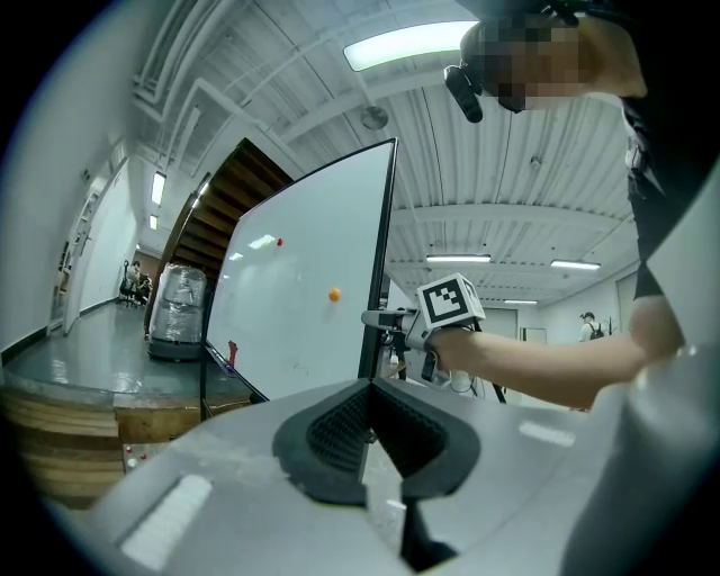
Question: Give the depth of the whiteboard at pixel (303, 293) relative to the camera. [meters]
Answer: The camera is 0.45 m from the whiteboard at pixel (303, 293).

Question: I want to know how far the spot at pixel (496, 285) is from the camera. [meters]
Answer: Close to 3.89 m.

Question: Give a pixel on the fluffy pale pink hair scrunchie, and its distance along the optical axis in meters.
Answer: I can't answer that: there isn't a fluffy pale pink hair scrunchie in the photo.

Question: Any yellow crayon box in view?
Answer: Nope

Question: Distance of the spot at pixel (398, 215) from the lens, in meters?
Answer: Somewhere near 2.36 m.

